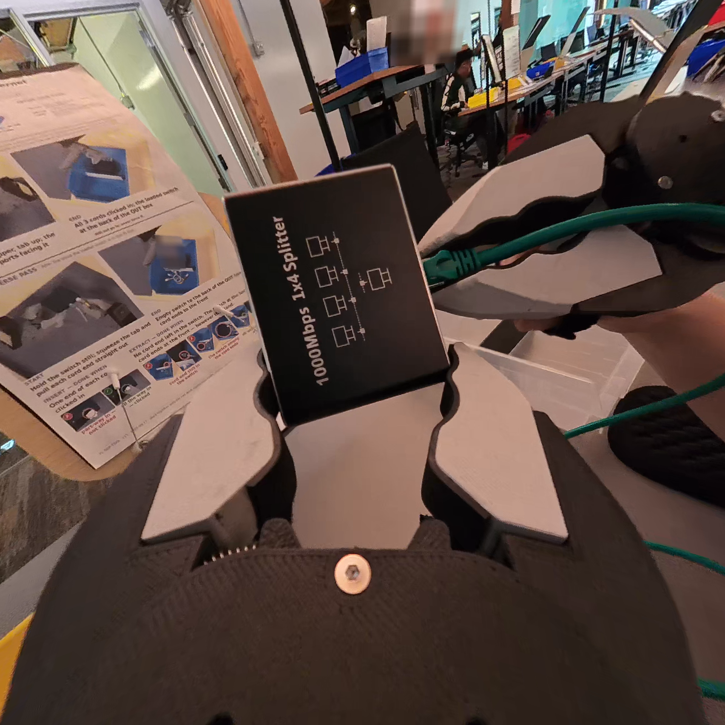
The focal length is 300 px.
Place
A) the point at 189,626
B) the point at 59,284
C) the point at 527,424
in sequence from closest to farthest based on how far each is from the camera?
the point at 189,626 → the point at 527,424 → the point at 59,284

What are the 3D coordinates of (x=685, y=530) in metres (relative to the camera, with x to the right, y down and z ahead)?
(0.282, 0.147, 0.266)

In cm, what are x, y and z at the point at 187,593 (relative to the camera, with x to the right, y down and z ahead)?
(-2.7, 3.6, 4.8)

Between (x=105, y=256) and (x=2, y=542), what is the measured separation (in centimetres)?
219.3

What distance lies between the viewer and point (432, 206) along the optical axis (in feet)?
3.689

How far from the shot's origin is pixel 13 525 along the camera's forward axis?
5.230 ft

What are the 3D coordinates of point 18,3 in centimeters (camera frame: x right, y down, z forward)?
(-257.7, -269.3, 228.0)

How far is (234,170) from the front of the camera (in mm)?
3598

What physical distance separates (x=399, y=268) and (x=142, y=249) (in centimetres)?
38.5

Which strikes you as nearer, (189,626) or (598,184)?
(189,626)

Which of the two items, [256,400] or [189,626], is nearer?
[189,626]

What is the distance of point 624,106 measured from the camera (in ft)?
0.431

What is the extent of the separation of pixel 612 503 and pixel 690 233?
124mm

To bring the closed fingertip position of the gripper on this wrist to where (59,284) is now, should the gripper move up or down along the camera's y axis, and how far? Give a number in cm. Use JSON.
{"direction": "up", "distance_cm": 7.2}

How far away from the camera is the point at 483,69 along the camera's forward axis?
3.554m

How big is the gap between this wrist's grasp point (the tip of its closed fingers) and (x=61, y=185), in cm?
41.4

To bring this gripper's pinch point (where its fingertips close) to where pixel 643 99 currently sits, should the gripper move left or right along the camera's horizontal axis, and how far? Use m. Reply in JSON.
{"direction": "right", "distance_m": 0.123}

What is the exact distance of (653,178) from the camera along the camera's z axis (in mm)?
123

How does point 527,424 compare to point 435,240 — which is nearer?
point 527,424

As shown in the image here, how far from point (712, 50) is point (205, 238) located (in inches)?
102.78

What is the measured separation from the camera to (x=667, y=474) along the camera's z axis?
28.9cm

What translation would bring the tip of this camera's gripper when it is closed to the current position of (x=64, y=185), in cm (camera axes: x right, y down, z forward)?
(-32.2, -18.2, 18.5)

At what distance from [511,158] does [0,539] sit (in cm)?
257.7

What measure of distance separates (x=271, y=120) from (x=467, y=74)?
2.647m

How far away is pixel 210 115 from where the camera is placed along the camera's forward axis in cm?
332.1

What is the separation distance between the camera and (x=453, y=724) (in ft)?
0.120

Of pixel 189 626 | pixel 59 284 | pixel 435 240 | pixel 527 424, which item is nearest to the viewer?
pixel 189 626
